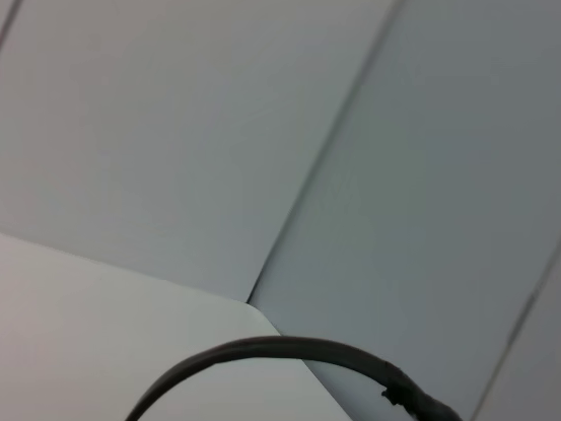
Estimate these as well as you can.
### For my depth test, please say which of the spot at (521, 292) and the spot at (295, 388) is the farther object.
the spot at (295, 388)

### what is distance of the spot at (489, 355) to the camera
approx. 53.0 cm

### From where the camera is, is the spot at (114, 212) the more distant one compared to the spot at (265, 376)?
yes

